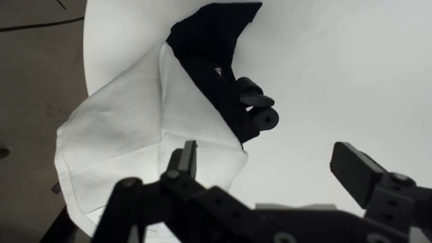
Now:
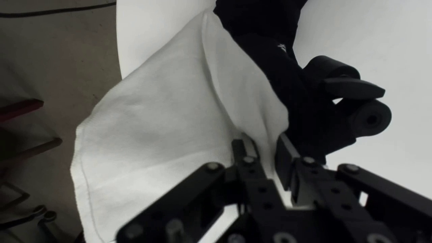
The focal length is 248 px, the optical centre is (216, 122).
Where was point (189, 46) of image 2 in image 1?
[149, 68]
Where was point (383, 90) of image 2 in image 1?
[273, 101]
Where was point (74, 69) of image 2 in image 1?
[26, 78]
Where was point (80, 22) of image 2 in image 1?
[34, 30]
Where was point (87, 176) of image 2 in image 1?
[68, 165]
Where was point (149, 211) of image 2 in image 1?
on the gripper
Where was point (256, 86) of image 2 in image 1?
[194, 97]
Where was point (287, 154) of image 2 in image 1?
on the gripper
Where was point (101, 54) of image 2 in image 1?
[56, 63]
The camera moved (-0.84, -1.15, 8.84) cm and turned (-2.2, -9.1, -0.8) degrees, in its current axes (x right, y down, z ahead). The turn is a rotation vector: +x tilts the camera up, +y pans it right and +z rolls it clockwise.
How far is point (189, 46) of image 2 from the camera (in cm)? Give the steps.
Match in image 1: (149, 68)
Lens distortion: small
Corrected for the turn = (149, 68) rotated by (2.2, 9.1, 0.8) degrees = (190, 59)
Parallax in y = 59 − 46 = 13 px
Pixels from centre = 59 − 122 = -63 px
Depth = (focal length × move down − pixels from centre × move ahead) ÷ parallax = (248 × (-1.15) − (-63) × 8.84) ÷ 13 = (-285.2 − (-556.92)) ÷ 13 = 271.72 ÷ 13 = 20.9 cm
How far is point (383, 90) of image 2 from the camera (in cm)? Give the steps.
Match in image 1: (273, 101)
Lens distortion: small
Corrected for the turn = (273, 101) rotated by (2.2, 9.1, 0.8) degrees = (317, 91)
Parallax in x = 317 − 383 = -66 px
Pixels from centre = 317 − 216 = 101 px
Depth = (focal length × move right − pixels from centre × move ahead) ÷ parallax = (248 × (-0.84) − 101 × 8.84) ÷ (-66) = (-208.32 − 892.84) ÷ (-66) = -1101.16 ÷ (-66) = 16.7 cm
